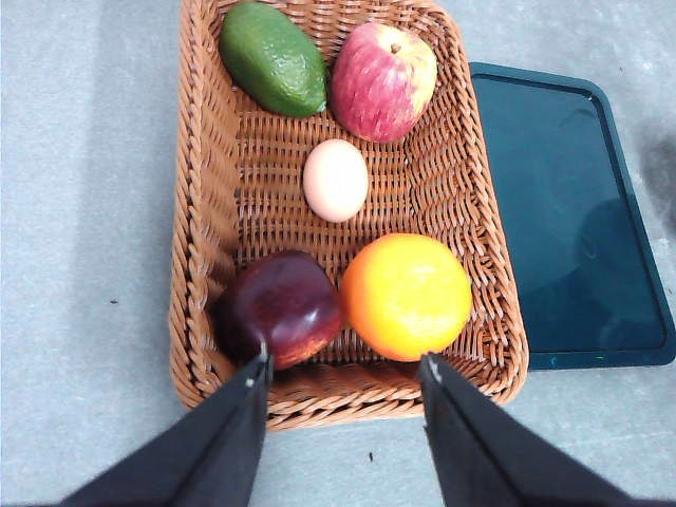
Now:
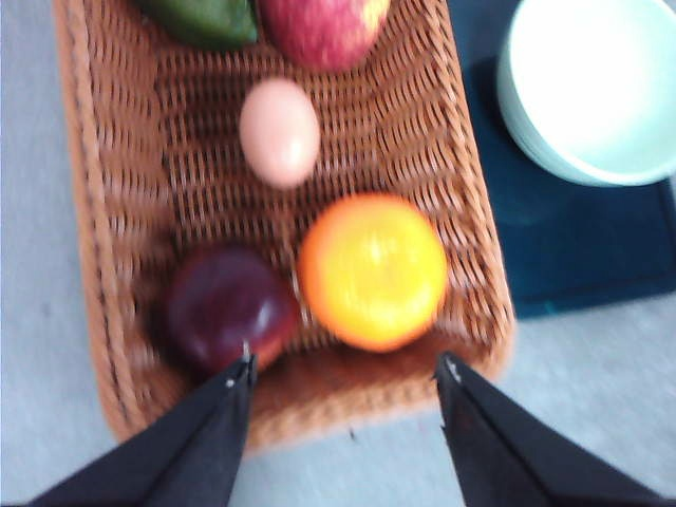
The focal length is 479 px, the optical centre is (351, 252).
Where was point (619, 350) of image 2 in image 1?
[618, 412]
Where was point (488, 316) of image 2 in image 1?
[505, 344]
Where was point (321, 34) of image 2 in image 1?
[379, 109]
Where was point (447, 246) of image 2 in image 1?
[469, 283]
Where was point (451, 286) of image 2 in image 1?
[471, 319]
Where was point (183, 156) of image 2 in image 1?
[252, 193]
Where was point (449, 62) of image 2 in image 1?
[476, 141]
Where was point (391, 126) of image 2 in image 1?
[424, 189]
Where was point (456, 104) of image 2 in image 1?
[482, 171]
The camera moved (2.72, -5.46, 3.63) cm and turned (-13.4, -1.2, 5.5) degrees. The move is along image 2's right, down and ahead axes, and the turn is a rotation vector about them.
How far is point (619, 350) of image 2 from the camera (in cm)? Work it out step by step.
Same point in image 1: (618, 412)
Lens distortion: small
With the camera's turn undone = (618, 412) rotated by (13.4, 1.2, -5.5) degrees = (628, 270)
Parallax in y = 270 - 350 = -80 px
Pixels from centre = 270 - 252 = 18 px
Depth = (focal length * move down - pixels from centre * move ahead) / parallax = (479 * (-5.46) - 18 * 3.63) / (-80) = (-2615.34 - 65.34) / (-80) = -2680.68 / (-80) = 33.5 cm
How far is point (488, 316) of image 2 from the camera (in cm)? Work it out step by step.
Same point in image 1: (505, 344)
Lens distortion: small
With the camera's turn undone = (505, 344) rotated by (13.4, 1.2, -5.5) degrees = (517, 216)
Parallax in y = 216 - 316 = -100 px
Pixels from centre = 216 - 252 = -36 px
Depth = (focal length * move down - pixels from centre * move ahead) / parallax = (479 * (-5.46) - (-36) * 3.63) / (-100) = (-2615.34 - (-130.68)) / (-100) = -2484.66 / (-100) = 24.8 cm
